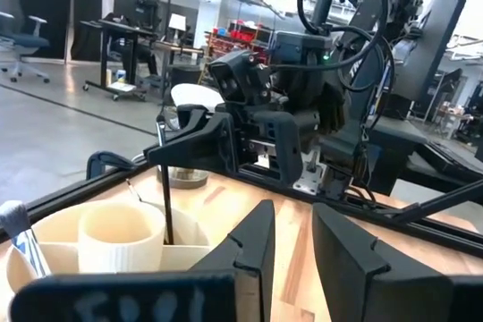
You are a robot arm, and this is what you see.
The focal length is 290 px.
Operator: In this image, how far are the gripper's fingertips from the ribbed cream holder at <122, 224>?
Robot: The ribbed cream holder at <122, 224> is located 0.200 metres from the end effector's fingertips.
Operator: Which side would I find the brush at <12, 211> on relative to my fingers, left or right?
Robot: To bring the tool in line with the brush at <12, 211>, nudge it left.
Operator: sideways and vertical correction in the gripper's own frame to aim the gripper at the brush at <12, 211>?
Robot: Aligning the claw with the brush at <12, 211> in gripper coordinates takes 0.197 metres to the left and 0.048 metres down.
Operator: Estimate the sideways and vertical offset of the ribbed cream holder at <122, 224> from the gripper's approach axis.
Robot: To line the gripper up with the ribbed cream holder at <122, 224> in its own frame, it should move 0.139 metres to the left and 0.080 metres down.
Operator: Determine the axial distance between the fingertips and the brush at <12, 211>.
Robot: Along where the gripper points, the separation between its tips and the brush at <12, 211> is 0.086 metres.
